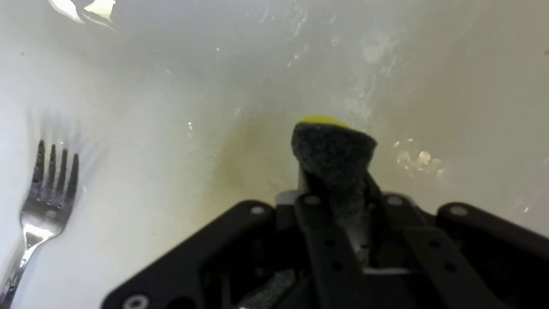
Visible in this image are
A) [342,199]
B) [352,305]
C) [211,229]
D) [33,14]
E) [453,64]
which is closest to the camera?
[352,305]

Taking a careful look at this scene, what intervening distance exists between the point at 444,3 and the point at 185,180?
0.189 meters

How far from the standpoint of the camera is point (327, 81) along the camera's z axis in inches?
9.14

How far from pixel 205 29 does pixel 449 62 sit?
149mm

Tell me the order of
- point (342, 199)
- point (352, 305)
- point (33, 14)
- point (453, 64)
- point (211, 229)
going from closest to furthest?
point (352, 305) → point (211, 229) → point (342, 199) → point (33, 14) → point (453, 64)

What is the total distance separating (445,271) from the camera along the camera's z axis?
0.089 meters

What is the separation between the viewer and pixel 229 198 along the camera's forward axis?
0.246 meters

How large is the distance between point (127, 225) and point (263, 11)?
0.156 meters

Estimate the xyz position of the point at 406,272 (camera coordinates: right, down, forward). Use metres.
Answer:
(0.033, 0.030, 0.098)

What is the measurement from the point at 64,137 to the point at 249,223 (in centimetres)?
16.3

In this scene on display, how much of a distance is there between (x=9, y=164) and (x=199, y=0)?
149 mm

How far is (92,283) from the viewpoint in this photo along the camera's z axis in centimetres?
25.1

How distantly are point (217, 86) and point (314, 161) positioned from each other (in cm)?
10.1

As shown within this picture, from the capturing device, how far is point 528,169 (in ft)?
0.855

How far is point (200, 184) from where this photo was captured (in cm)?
24.0

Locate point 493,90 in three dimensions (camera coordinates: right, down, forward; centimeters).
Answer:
(13.7, -4.0, 24.5)

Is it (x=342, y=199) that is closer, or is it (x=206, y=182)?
(x=342, y=199)

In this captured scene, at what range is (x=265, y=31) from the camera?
220 millimetres

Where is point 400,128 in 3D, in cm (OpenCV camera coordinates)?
(8.0, -1.6, 24.6)

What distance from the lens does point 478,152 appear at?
255 mm

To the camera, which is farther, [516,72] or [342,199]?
[516,72]

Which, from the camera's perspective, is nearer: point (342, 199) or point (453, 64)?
point (342, 199)

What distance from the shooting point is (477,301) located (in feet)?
0.254
